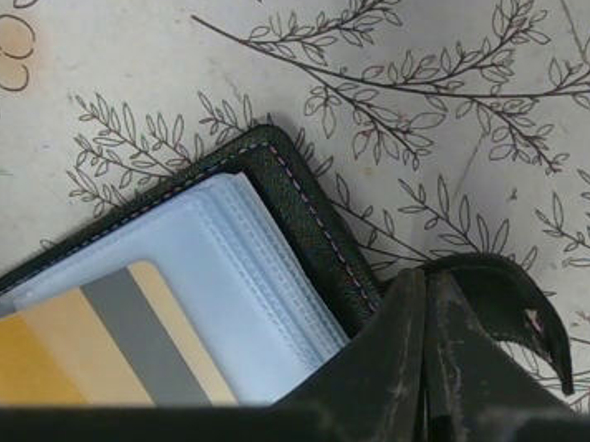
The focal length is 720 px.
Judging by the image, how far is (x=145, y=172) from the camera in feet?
0.535

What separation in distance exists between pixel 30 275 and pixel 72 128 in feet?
0.114

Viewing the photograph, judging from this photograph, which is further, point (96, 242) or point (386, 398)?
point (96, 242)

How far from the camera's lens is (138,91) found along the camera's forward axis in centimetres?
15.6

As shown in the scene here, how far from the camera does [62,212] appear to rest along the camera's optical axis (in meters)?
0.173

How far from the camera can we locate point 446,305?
0.118 metres

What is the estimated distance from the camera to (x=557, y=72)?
0.416 feet

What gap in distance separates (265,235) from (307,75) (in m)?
0.033

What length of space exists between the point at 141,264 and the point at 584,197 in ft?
0.301

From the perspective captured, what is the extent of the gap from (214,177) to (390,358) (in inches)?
2.53

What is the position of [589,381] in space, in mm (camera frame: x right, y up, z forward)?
(64, -35, 148)

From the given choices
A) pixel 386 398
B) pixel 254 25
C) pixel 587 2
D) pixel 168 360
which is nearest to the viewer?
pixel 386 398

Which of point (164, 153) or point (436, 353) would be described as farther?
point (164, 153)

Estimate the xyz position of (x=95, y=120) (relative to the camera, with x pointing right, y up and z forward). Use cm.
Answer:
(-4.1, 2.2, 16.2)

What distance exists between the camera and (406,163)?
5.62 inches

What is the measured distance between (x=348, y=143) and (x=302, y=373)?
50 mm

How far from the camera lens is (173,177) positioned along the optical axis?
0.157 metres

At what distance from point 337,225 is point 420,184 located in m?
0.019

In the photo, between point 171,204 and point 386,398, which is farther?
point 171,204

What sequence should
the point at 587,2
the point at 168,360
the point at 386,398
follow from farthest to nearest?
the point at 168,360 > the point at 587,2 > the point at 386,398

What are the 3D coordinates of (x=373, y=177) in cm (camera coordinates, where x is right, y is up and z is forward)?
(1.6, 0.9, 14.6)

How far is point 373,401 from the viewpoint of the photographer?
0.081 meters

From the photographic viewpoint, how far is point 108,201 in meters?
0.169
